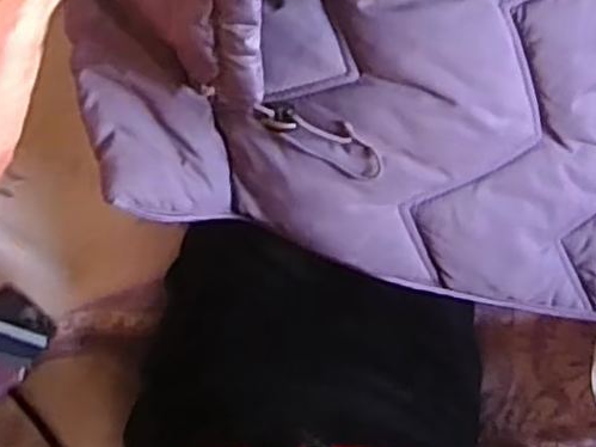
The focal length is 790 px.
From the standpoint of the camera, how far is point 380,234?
0.404m

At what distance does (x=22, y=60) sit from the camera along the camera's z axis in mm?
302

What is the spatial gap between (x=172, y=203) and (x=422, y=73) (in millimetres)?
128

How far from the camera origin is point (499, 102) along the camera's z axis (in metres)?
0.364

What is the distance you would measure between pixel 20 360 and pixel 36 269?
221mm

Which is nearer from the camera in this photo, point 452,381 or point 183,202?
point 183,202

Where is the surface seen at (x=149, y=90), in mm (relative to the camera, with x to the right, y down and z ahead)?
(-66, -62, 379)

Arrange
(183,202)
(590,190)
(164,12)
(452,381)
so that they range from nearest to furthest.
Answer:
(164,12)
(183,202)
(590,190)
(452,381)

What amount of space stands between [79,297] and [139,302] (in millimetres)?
41

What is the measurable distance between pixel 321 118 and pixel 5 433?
32.6cm

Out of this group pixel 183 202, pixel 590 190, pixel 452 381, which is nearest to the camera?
pixel 183 202

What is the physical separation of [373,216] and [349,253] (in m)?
0.023

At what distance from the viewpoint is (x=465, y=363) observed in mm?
492

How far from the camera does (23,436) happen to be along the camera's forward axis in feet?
1.861

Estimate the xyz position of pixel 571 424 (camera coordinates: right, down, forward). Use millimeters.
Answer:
(183, 135, 521)

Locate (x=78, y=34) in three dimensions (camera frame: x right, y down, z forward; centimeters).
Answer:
(-10.0, -9.0, 39.2)

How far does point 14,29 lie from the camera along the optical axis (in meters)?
0.294

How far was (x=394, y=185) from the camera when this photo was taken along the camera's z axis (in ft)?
1.259

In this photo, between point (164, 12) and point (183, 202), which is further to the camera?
point (183, 202)

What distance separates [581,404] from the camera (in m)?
0.518

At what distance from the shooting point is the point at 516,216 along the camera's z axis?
0.413m

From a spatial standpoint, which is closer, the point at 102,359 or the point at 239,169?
the point at 239,169

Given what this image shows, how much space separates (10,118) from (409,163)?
0.168m
